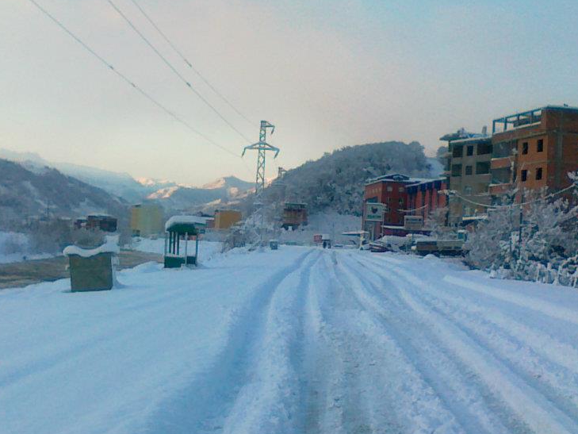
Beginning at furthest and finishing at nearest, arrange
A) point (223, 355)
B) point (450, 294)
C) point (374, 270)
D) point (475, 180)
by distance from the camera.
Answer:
point (475, 180) → point (374, 270) → point (450, 294) → point (223, 355)

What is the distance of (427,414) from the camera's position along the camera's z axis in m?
5.28

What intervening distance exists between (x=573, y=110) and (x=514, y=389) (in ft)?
173

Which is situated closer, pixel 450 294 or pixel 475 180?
pixel 450 294

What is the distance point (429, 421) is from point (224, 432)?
1882mm

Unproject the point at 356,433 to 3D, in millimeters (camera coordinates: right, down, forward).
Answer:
(593, 1909, 4841)

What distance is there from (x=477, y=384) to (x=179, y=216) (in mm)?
22164

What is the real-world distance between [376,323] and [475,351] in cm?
269

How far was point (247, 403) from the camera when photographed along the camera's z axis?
5.50 m

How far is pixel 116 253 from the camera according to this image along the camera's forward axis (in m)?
17.0

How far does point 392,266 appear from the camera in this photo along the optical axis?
29.7 m

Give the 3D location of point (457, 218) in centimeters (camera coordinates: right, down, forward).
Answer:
(1953, 24, 6539)

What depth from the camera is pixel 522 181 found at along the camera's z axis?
55.5 m

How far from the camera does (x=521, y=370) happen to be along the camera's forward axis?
23.2 ft

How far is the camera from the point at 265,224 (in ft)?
187

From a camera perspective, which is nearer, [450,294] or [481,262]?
[450,294]

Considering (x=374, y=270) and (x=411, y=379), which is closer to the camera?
(x=411, y=379)

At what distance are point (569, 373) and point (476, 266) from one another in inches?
1120

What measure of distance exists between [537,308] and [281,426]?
9.04 meters

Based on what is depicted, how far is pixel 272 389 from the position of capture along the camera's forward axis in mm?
5944

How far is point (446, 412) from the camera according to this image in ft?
17.6

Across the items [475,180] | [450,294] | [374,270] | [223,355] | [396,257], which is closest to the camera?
[223,355]

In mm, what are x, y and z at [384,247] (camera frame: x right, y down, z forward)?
(11161, 3562, 65230)
